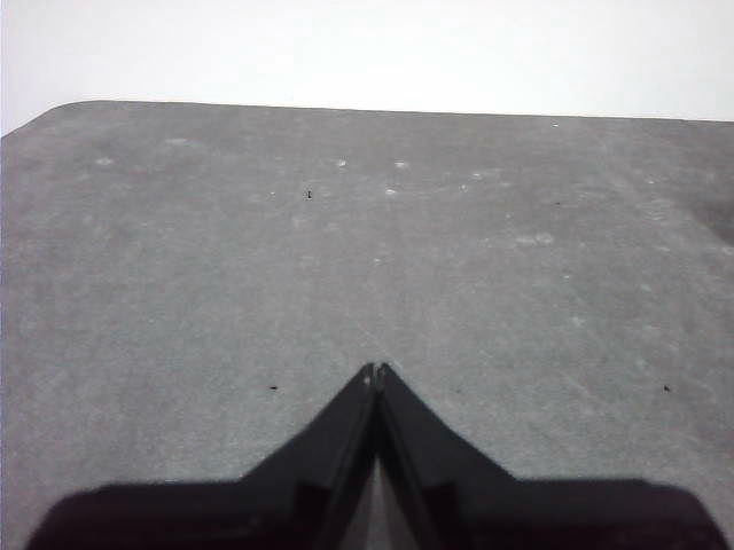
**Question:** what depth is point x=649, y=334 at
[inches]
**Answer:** I'd say 12.9in.

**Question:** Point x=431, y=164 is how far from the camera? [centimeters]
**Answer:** Looks like 54.7cm.

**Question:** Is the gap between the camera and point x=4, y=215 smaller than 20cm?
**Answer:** nope

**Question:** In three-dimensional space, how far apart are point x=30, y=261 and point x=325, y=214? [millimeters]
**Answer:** It comes to 215mm.

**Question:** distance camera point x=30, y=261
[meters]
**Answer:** Estimated at 0.359m.

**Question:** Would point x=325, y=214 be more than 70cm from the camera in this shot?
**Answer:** nope

